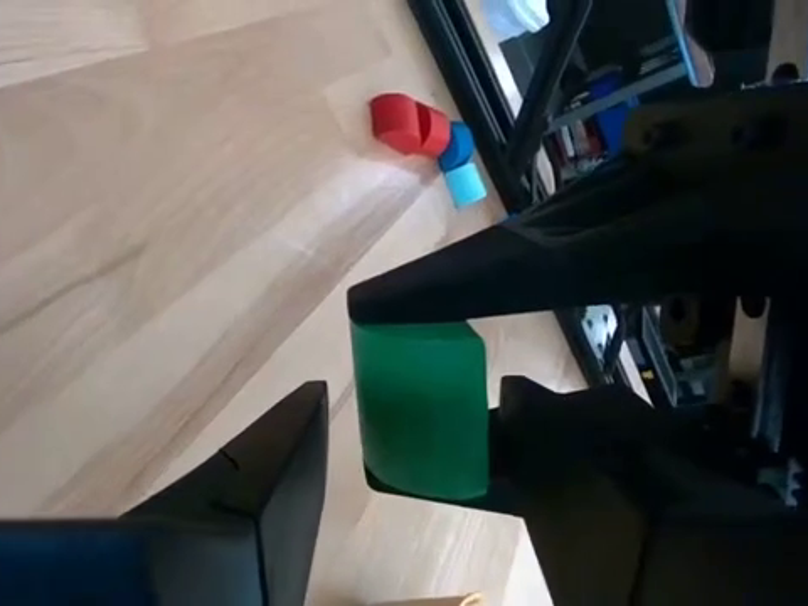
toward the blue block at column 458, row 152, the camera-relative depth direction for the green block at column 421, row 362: farther
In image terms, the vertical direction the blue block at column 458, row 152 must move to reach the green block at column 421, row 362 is down.
